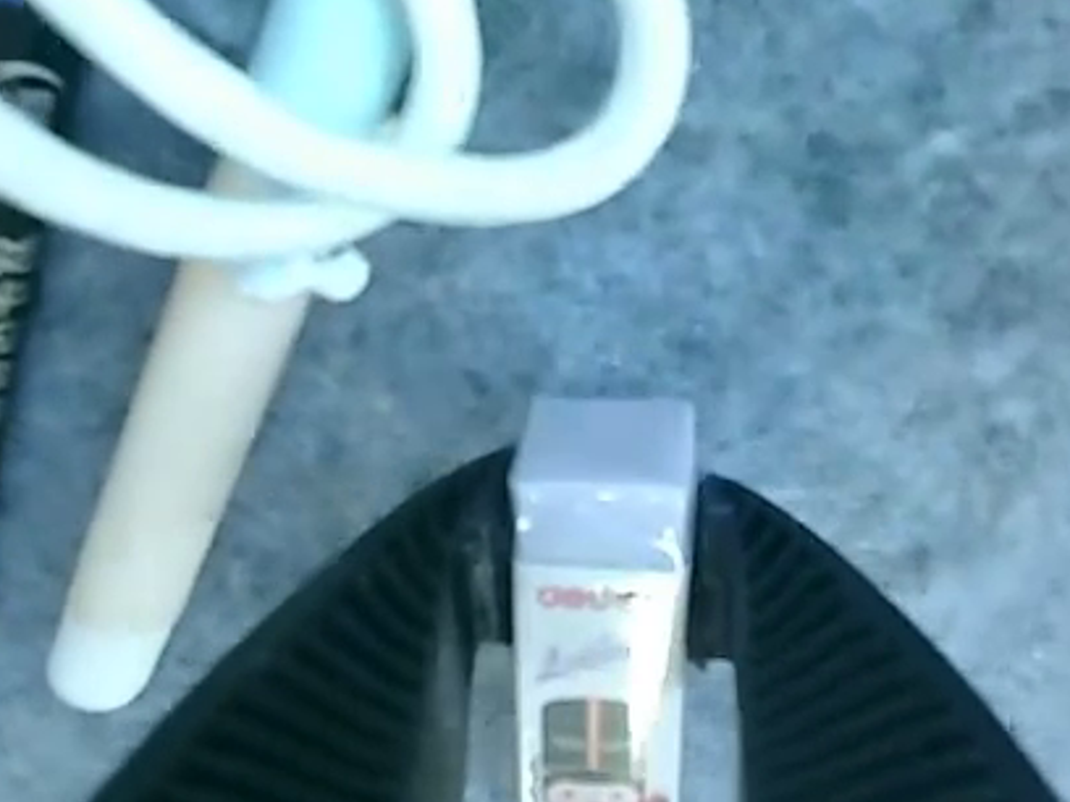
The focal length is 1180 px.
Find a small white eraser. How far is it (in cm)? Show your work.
Location: (599, 648)
Edge pixels: (512, 648), (683, 648)
Apparent span = 683 − 512 = 171 px
Actual span ≈ 1.7 cm
Depth = focal length × actual span ÷ apparent span = 1180 × 1.7 ÷ 171 = 11.7 cm
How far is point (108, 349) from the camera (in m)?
0.12
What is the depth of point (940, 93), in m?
0.11
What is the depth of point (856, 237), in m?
0.12
